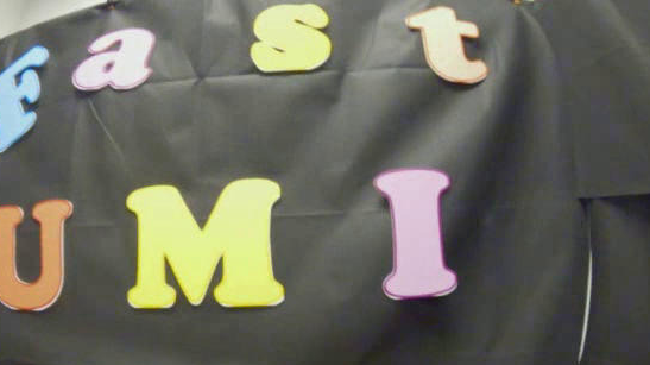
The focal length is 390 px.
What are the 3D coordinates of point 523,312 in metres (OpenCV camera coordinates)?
(0.447, 0.297, 0.722)

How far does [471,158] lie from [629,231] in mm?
392

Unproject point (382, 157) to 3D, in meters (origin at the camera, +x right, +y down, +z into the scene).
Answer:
(0.122, -0.064, 0.823)

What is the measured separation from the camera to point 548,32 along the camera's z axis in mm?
899

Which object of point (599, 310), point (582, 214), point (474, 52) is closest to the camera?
point (599, 310)

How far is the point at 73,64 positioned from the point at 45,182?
0.40 meters

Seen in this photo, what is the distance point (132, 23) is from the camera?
0.92m

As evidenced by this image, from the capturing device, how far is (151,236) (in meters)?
0.77

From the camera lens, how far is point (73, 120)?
82.8 centimetres

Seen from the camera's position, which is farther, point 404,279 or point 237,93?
point 237,93

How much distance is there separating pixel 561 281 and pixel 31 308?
4.161 feet

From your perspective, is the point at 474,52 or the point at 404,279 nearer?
the point at 404,279

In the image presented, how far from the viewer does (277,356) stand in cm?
69.6

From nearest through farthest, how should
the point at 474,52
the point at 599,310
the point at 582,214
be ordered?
1. the point at 599,310
2. the point at 582,214
3. the point at 474,52

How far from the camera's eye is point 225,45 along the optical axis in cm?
89.5

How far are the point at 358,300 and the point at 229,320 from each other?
0.27 metres

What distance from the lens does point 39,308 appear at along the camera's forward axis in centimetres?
69.1

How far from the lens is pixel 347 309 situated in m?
0.72

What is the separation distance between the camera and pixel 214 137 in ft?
2.73

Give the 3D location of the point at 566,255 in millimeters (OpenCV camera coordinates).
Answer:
(552, 150, 735)

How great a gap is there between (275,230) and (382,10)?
72.5 centimetres

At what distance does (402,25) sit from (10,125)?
1.10 metres
